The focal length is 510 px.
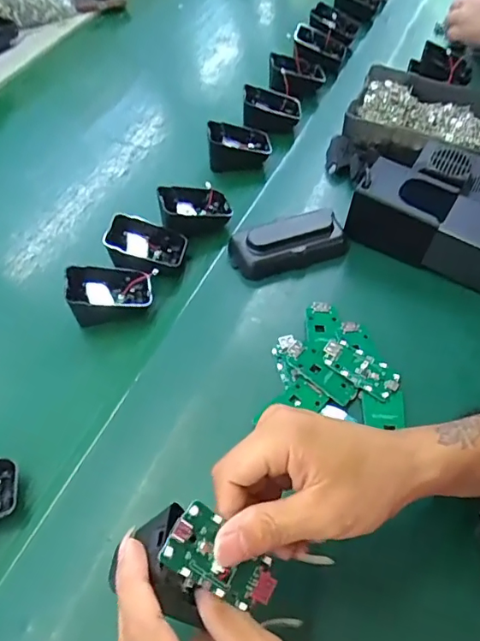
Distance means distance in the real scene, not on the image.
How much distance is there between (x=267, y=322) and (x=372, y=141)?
24.6 cm

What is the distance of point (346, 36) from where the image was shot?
0.737 m

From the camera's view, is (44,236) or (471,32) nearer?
(44,236)

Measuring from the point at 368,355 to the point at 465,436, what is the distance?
0.134 m

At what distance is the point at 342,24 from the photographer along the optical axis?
737mm

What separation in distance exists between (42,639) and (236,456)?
0.576 ft

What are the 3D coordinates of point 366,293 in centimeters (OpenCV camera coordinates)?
(11.7, -2.4, 46.2)

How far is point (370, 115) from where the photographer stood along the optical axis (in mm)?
583

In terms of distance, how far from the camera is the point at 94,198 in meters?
0.563

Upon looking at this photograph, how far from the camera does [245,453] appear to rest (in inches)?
9.86

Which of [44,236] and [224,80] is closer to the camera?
[44,236]

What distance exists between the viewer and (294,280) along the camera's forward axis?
470 mm

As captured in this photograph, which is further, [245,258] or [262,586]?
[245,258]

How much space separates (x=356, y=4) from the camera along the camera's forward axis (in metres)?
0.778

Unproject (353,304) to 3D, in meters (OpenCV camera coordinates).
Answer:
(0.102, -0.014, 0.449)

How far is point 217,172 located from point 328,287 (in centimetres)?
19.7

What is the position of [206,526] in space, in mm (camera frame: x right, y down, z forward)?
(-16, 101, 241)

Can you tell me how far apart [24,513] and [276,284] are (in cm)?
27.6

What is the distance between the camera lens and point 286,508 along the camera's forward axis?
241mm

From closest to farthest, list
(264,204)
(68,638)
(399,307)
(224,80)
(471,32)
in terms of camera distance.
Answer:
(68,638) → (399,307) → (264,204) → (471,32) → (224,80)

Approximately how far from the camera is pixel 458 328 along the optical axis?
0.433 metres

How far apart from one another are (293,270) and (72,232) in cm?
22.8

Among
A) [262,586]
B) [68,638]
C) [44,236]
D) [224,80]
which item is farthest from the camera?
[224,80]
